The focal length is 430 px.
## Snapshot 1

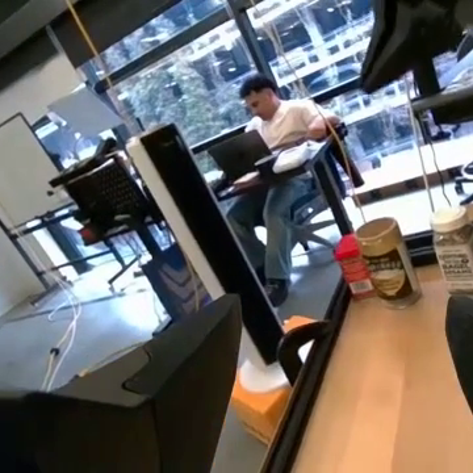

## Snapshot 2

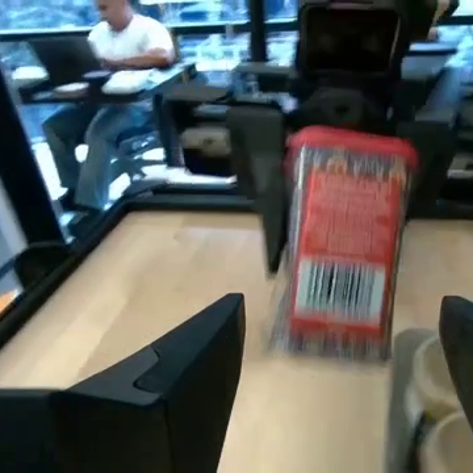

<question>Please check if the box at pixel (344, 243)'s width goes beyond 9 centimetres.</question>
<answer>no</answer>
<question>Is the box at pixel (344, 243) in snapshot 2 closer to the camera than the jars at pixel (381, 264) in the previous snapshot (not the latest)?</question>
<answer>yes</answer>
